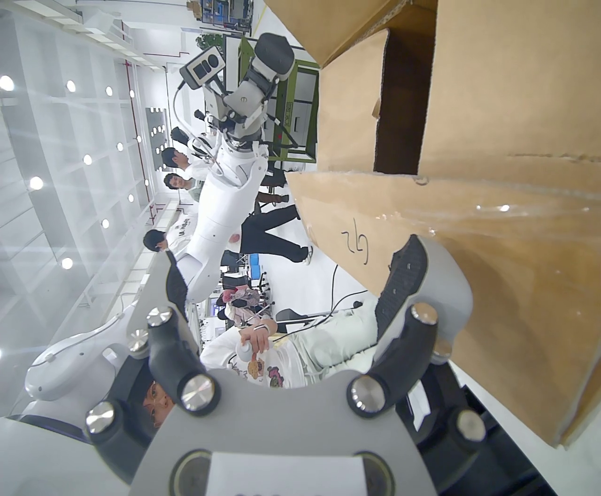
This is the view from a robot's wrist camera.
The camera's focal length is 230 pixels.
How far is the spot at (287, 292) from me, looking through this camera (millimeters)? Format: JSON -> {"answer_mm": 3151}
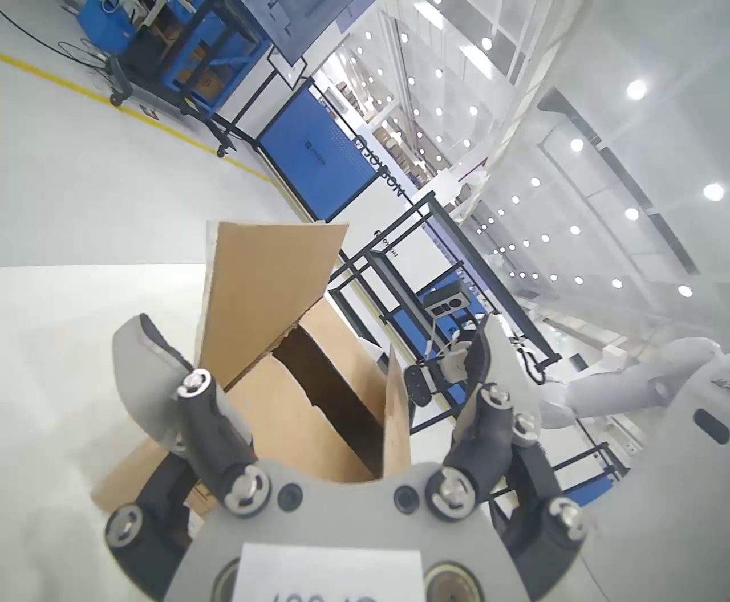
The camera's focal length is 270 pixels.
How far is the spot at (624, 544) from me, looking through this camera (millimeters)? Format: JSON -> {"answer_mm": 336}
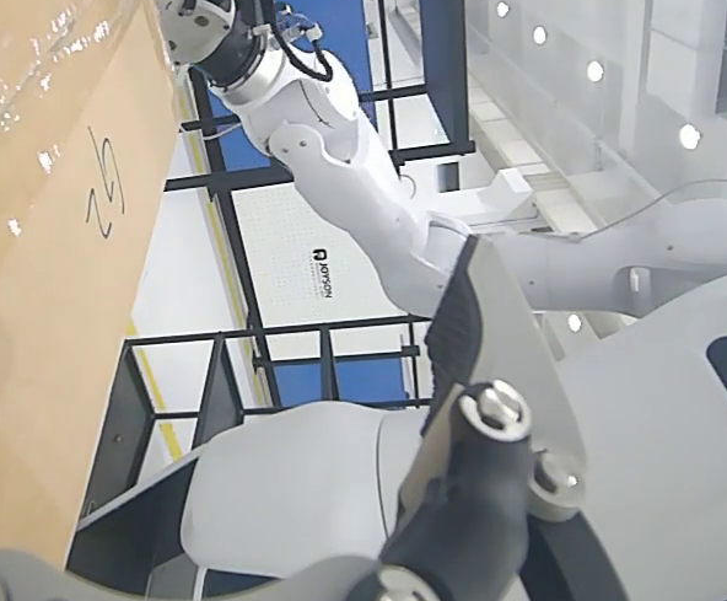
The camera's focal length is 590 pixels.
How far is the spot at (542, 596) from me, looking through this camera (millimeters)? Format: JSON -> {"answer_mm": 89}
